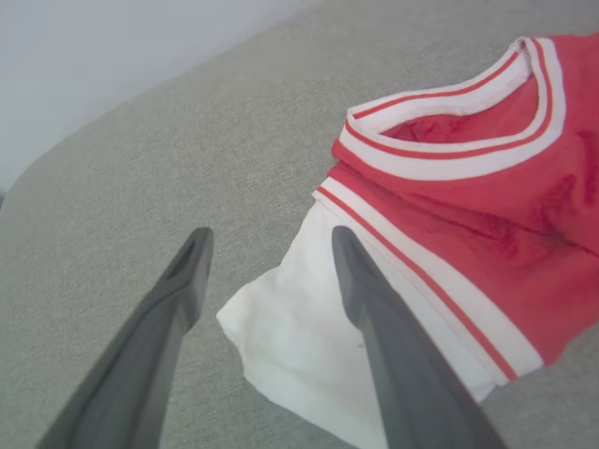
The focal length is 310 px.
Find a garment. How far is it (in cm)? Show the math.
Location: (503, 186)
Edge pixels: (413, 91), (549, 363)
Span in the image = sqrt((549 - 413)**2 + (363 - 91)**2) = 304 px
True span ~ 15.2 cm
Distance from the camera = focal length * true span / span in the image = 310 * 15.2 / 304 = 15.5 cm
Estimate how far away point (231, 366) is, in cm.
17.6
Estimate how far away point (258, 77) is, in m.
0.291
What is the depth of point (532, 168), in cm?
14.1
